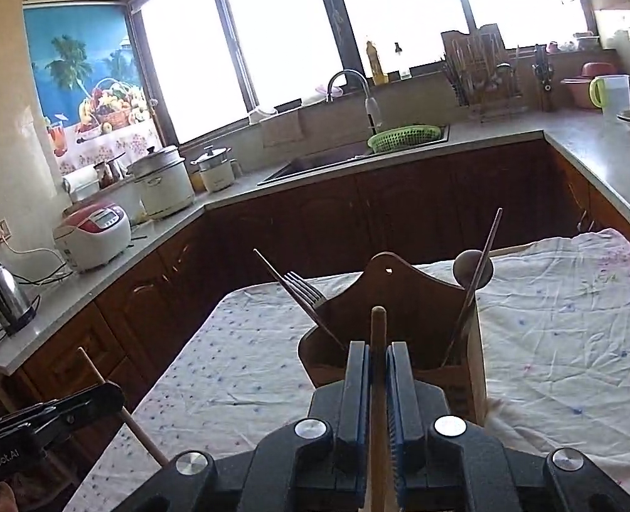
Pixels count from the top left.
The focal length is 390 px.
Query: Is the surface at (x=268, y=155) nearer to the point the photo was taken from than the surface at (x=628, y=198)?
Result: No
Query: Distance of the surface at (x=552, y=39) from the lens? (Unit: metres)
Result: About 1.43m
Query: Do you think the surface at (x=213, y=183) or the surface at (x=282, y=438) is closer to the camera?
Result: The surface at (x=282, y=438)
Query: From the camera, how far is the surface at (x=327, y=160)? (Unit: metres)
Result: About 1.78m
